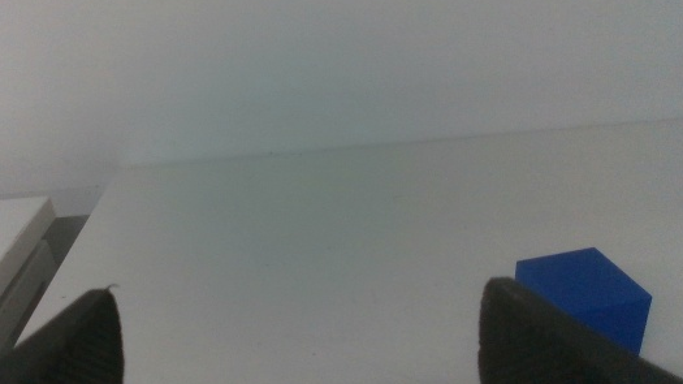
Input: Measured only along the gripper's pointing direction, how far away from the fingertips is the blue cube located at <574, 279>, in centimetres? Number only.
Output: 19.0
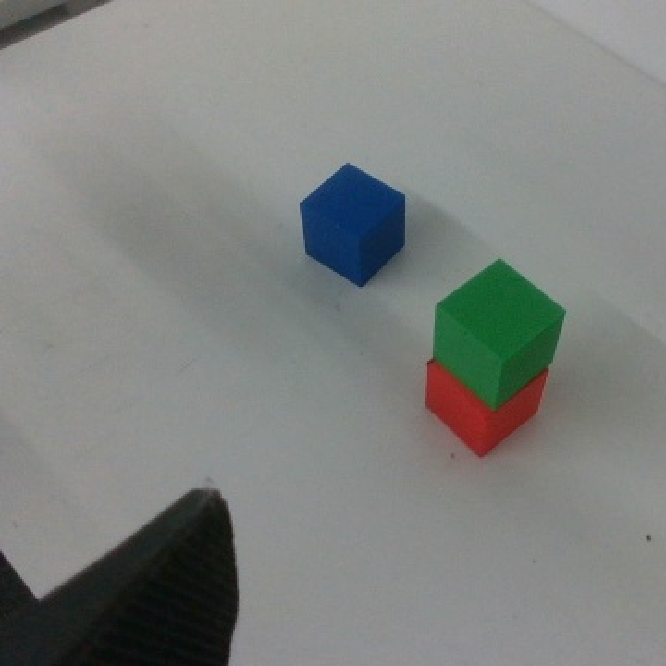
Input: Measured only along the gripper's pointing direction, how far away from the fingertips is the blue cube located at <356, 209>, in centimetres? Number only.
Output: 43.3
